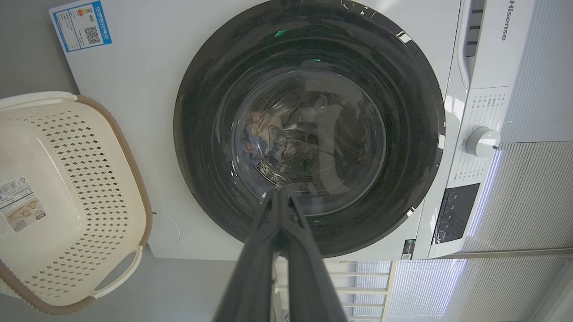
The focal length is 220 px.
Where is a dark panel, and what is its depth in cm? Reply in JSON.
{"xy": [454, 212], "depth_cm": 42.3}
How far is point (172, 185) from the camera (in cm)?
46.3
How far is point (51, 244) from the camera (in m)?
0.355
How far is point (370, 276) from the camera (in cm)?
134.2
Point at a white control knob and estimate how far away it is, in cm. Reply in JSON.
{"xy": [482, 141], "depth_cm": 35.1}
